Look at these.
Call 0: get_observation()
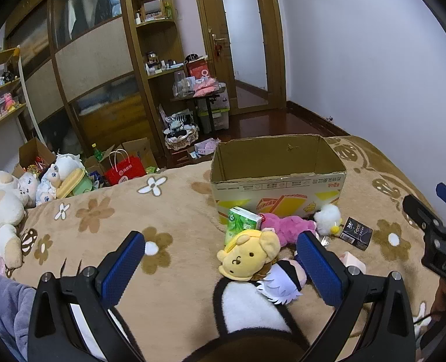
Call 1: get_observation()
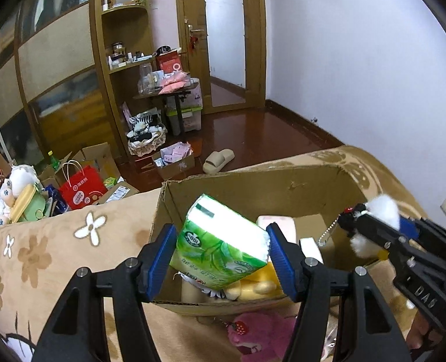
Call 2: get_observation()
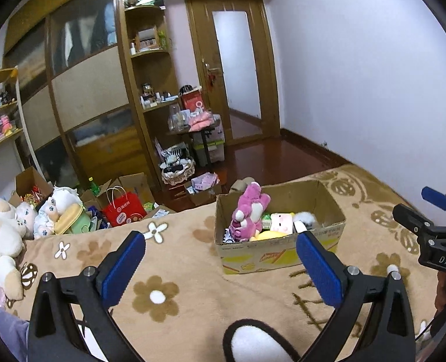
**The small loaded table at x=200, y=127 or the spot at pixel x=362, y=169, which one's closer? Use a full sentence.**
Of the two, the spot at pixel x=362, y=169 and the small loaded table at x=200, y=127, the one nearest the camera is the spot at pixel x=362, y=169.

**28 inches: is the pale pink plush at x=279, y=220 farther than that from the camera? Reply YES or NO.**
NO

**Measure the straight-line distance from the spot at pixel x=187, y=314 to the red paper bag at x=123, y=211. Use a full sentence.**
The real-world distance between the spot at pixel x=187, y=314 and the red paper bag at x=123, y=211 is approximately 32.4 inches.

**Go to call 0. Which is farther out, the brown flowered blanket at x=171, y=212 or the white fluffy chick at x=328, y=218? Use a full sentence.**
Comparing the brown flowered blanket at x=171, y=212 with the white fluffy chick at x=328, y=218, the object at greater depth is the brown flowered blanket.

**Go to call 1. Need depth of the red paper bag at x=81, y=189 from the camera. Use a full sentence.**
The range from the camera to the red paper bag at x=81, y=189 is 26.5 inches.

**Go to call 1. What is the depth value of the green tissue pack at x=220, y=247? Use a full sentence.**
From where the picture was taken, the green tissue pack at x=220, y=247 is about 3.7 inches away.

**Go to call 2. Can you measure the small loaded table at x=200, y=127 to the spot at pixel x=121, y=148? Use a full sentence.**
The distance of the small loaded table at x=200, y=127 from the spot at pixel x=121, y=148 is about 27.5 inches.

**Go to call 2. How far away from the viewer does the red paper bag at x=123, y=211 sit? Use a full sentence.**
The photo places the red paper bag at x=123, y=211 at a depth of 36.0 inches.

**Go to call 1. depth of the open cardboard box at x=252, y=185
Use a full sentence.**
Seen from the camera, the open cardboard box at x=252, y=185 lies at a depth of 8.9 inches.

